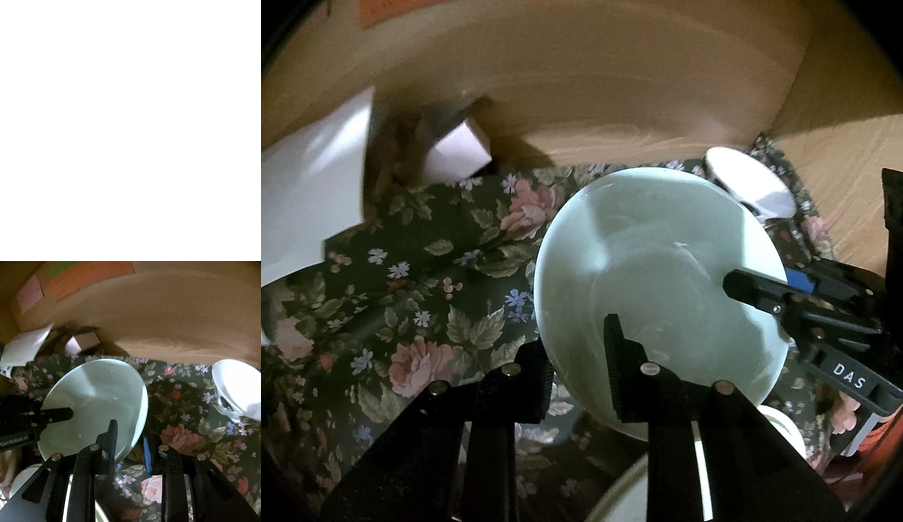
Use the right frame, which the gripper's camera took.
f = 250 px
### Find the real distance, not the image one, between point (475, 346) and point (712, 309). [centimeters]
16.6 centimetres

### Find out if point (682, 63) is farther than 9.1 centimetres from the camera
yes

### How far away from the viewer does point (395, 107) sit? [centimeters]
13.0 centimetres

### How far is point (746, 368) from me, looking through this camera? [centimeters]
10.9 centimetres

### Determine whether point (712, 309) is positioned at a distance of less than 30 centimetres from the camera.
yes

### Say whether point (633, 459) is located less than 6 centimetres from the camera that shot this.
no

